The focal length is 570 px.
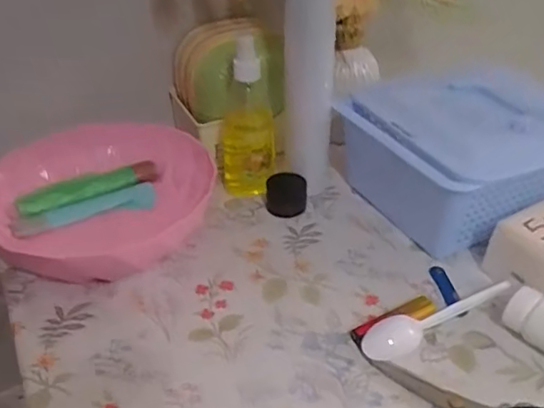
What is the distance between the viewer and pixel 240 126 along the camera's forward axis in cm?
61.6

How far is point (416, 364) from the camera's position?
0.458 metres

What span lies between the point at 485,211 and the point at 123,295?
1.147 feet

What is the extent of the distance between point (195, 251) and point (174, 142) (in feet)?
0.524

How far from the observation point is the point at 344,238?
59.1cm

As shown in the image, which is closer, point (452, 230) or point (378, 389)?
point (378, 389)

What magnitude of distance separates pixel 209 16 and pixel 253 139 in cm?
17.9

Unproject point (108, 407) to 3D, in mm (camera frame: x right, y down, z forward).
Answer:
(-124, 155, 431)

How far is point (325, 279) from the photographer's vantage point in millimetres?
538

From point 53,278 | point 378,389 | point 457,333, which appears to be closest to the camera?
point 378,389

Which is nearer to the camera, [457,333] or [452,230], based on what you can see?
[457,333]

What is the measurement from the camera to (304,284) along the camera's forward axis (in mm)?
532

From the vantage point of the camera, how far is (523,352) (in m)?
0.469

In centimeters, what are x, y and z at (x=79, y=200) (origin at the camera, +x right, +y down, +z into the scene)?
(-21.3, -0.4, 62.8)

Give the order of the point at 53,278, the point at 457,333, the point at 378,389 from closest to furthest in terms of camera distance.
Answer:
the point at 378,389 → the point at 457,333 → the point at 53,278

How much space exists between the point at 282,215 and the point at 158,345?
20.7cm

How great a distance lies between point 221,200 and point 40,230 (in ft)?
0.639

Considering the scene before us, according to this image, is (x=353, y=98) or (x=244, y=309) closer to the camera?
(x=244, y=309)

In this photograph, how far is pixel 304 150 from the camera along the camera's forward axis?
26.22 inches

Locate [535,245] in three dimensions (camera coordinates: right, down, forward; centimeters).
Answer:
(22.7, 3.5, 48.8)

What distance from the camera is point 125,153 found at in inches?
27.93

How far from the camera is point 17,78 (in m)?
0.488

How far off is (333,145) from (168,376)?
392 millimetres
